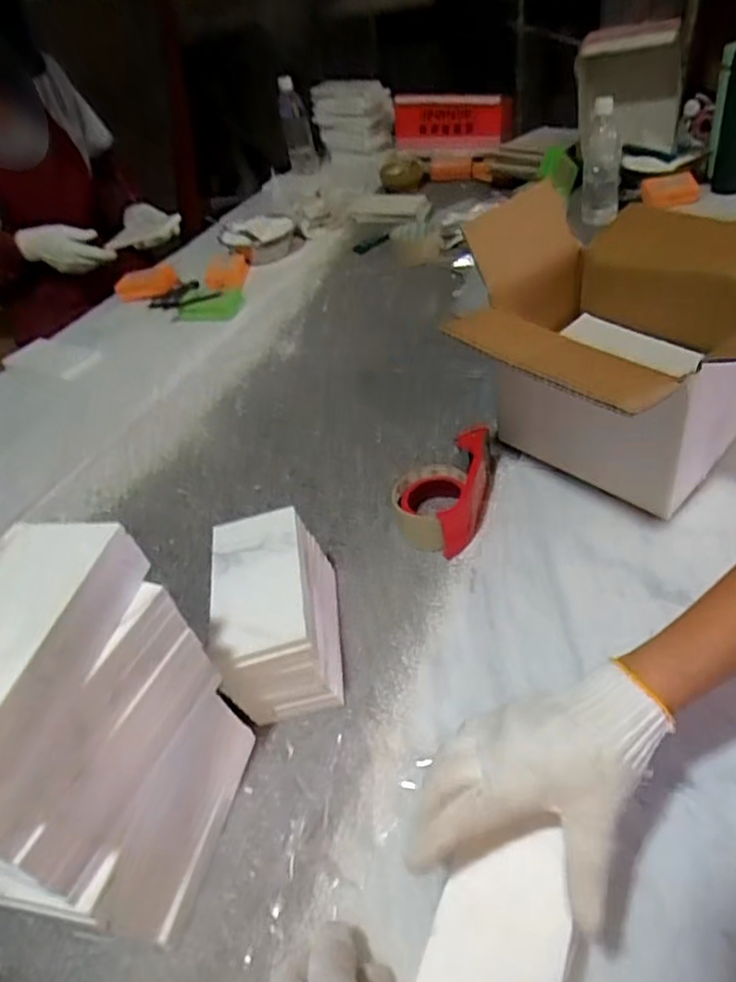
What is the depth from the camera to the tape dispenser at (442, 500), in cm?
67.6
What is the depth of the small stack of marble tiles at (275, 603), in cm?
55.7
